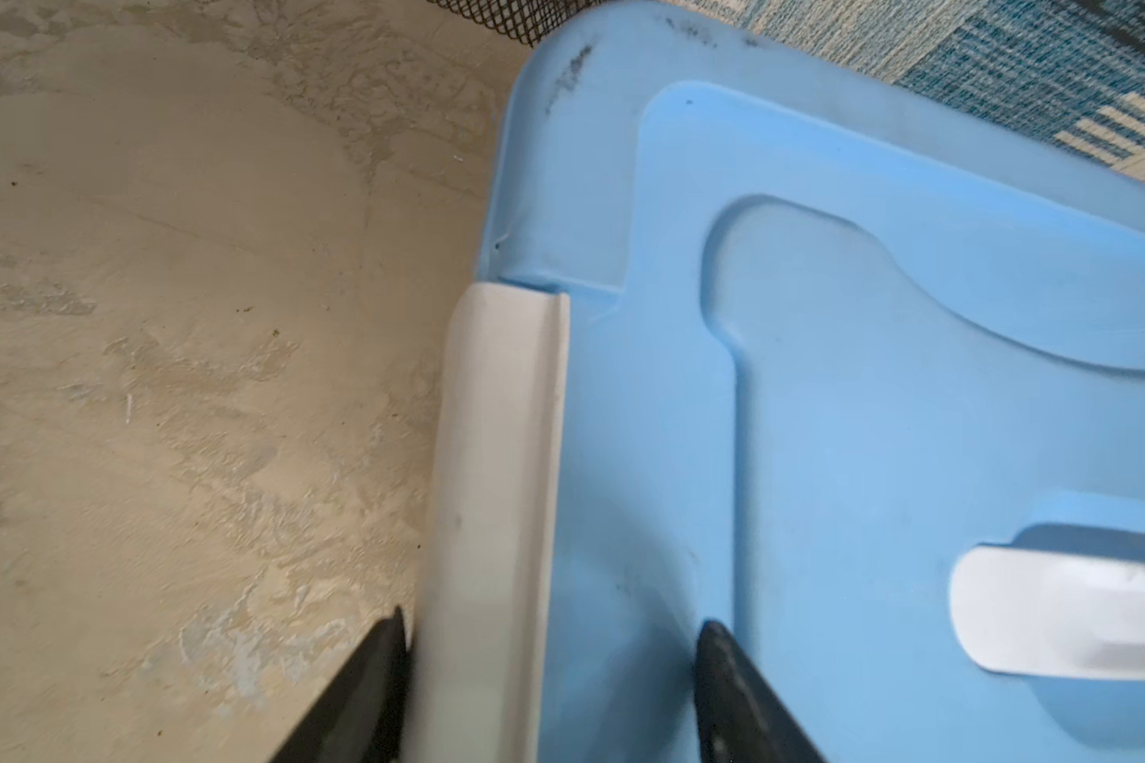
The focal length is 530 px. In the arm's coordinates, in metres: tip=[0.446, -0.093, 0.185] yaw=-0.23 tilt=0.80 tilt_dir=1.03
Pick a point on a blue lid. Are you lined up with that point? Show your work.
Blue lid: pixel (918, 344)
Where the gripper would land, going straight down: (548, 657)
Gap right in the picture ≈ 0.090 m
Gap up in the picture ≈ 0.059 m
Picture right, in the arm's axes = (cos(yaw), sin(yaw)) = (cos(-0.23), sin(-0.23)) = (0.974, -0.228)
Picture up, in the arm's axes = (-sin(yaw), cos(yaw)) = (0.228, 0.974)
Move = gap right × picture right + gap up × picture up = 0.090 × (0.974, -0.228) + 0.059 × (0.228, 0.974) = (0.101, 0.037) m
Target = tip + move = (0.446, -0.093) + (0.101, 0.037) = (0.547, -0.056) m
Distance to move = √(0.101² + 0.037²) = 0.108 m
Lined up (within 0.02 m)? 0.108 ≥ 0.02, so no
